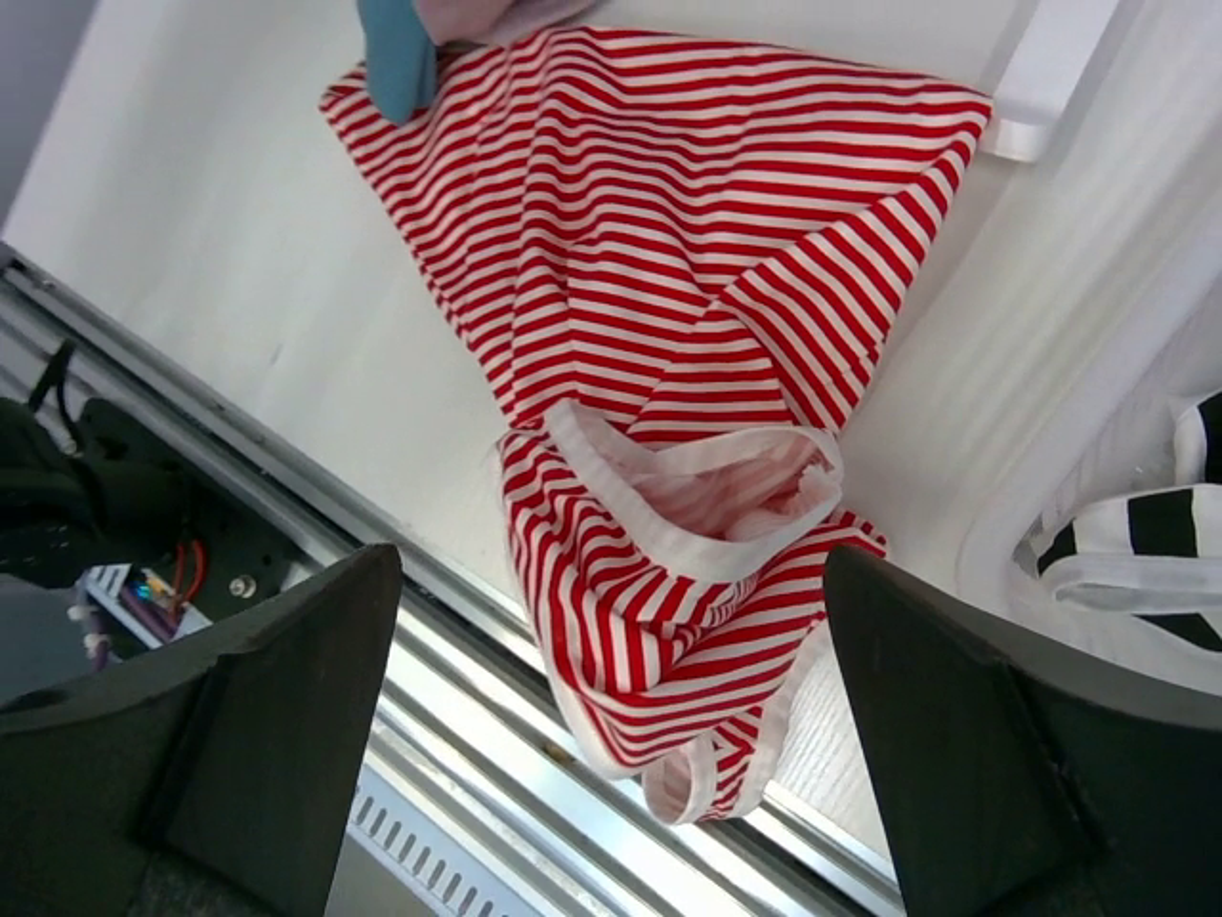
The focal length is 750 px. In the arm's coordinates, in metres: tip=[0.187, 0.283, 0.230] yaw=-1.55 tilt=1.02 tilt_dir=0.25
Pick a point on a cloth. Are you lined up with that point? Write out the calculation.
Cloth: at (669, 234)
Spot straight below the gripper: (703, 558)
Error right in the image ~ -0.039 m
Error up in the image ~ 0.147 m
Image right, in the arm's axes = (cos(yaw), sin(yaw)) = (cos(-1.55), sin(-1.55)) = (0.021, -1.000)
Image up, in the arm's axes = (-sin(yaw), cos(yaw)) = (1.000, 0.021)
Move = error right * image right + error up * image up = -0.039 * (0.021, -1.000) + 0.147 * (1.000, 0.021) = (0.146, 0.042) m
Target = tip + move = (0.187, 0.283) + (0.146, 0.042) = (0.333, 0.325) m
Distance to move = sqrt(0.146**2 + 0.042**2) = 0.152 m
Lined up (within 0.02 m)? 0.152 >= 0.02, so no
